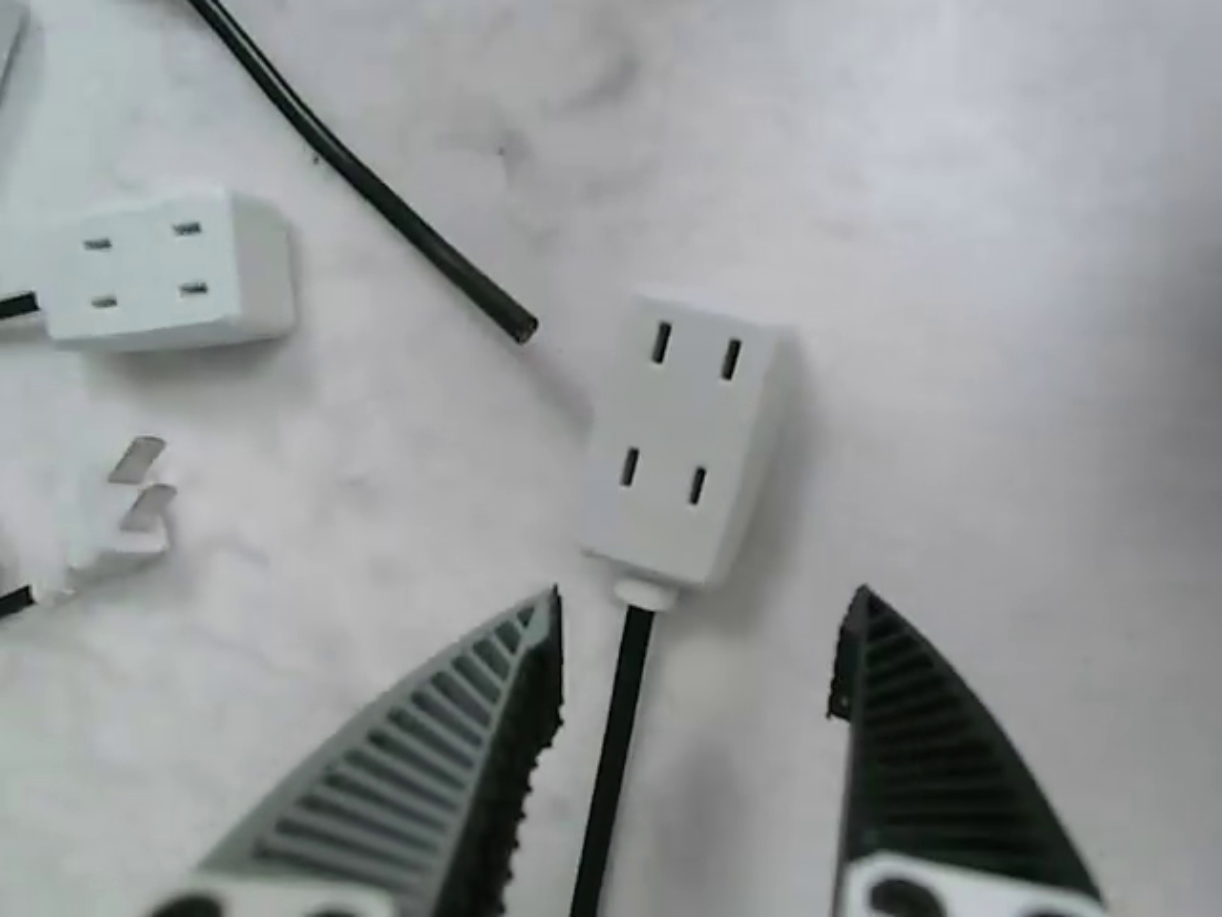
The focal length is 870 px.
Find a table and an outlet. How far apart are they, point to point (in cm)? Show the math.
Table: at (1011, 230), depth ≈ 13.1 cm
Outlet: at (686, 459), depth ≈ 14.3 cm
Offset across the image ≈ 5.9 cm
Depth offset = 14.3 − 13.1 = 1.2 cm
Total distance = √(offset across the image² + depth offset²) = √(5.9² + 1.2²) = 6.0 cm
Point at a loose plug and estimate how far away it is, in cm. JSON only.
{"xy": [119, 512], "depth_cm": 16.9}
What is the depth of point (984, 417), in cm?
13.5
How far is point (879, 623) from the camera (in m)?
0.121
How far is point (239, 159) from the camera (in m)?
0.160
